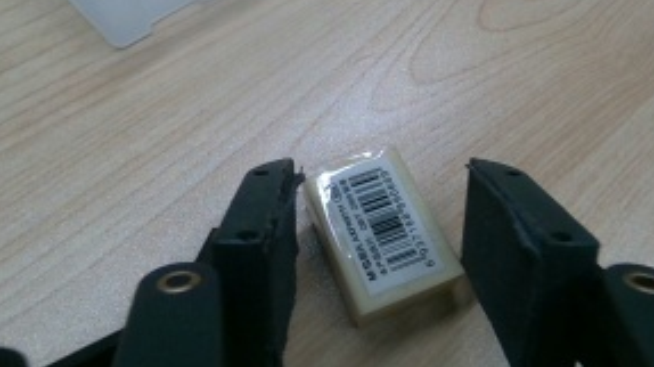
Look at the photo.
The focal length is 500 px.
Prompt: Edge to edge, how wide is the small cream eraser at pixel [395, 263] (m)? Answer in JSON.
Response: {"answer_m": 0.023}

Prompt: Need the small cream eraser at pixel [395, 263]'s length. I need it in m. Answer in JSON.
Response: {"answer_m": 0.034}

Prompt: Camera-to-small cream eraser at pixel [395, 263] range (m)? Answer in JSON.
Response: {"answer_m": 0.102}

